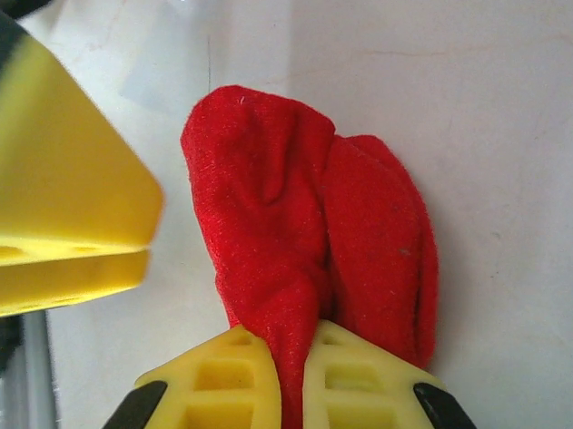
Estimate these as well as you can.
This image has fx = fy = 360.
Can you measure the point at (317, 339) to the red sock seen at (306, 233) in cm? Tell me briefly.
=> It comes to 2.4 cm.
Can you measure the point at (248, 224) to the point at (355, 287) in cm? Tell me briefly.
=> It comes to 2.8 cm.
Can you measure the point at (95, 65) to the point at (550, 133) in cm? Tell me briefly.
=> It comes to 32.4 cm.
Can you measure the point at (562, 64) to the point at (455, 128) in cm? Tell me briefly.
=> It comes to 2.5 cm.
